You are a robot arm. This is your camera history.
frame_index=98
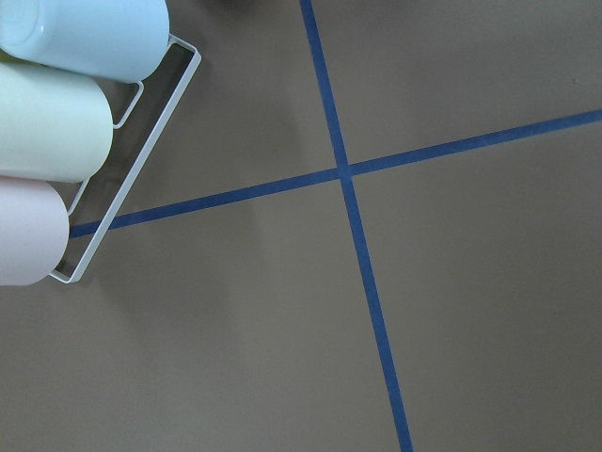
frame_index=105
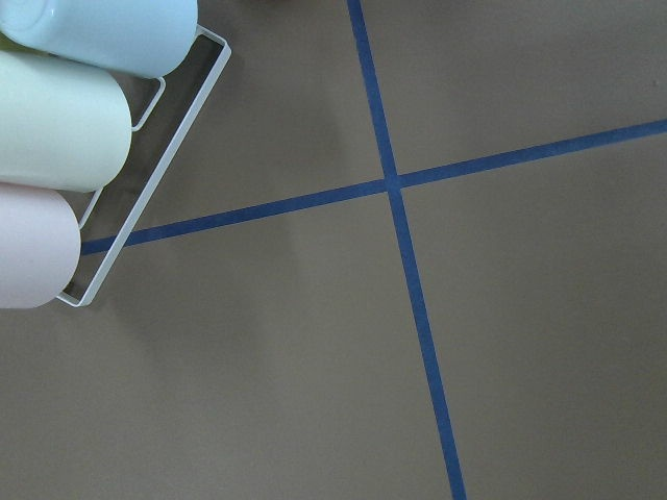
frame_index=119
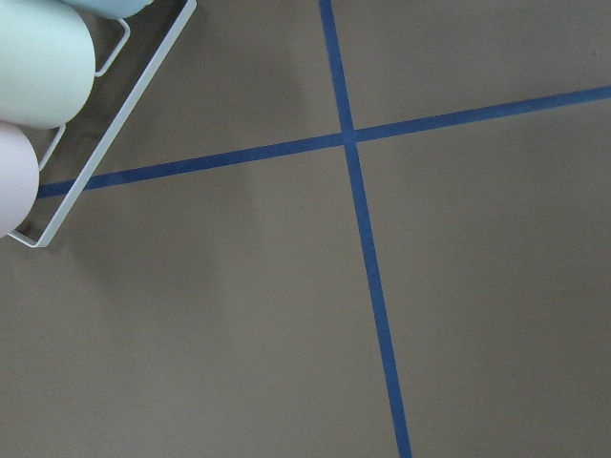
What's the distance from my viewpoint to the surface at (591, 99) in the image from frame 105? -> 14.0 inches.
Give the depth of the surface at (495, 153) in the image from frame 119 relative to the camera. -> 13.6 inches.
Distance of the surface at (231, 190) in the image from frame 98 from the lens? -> 14.7 inches.
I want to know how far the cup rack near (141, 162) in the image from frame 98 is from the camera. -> 14.7 inches.
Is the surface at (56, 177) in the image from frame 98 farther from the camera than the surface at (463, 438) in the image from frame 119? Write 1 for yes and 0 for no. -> 0
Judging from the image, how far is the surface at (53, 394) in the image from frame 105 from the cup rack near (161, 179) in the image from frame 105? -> 7.1 inches.
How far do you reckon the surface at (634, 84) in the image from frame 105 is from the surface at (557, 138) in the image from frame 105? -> 2.7 inches.
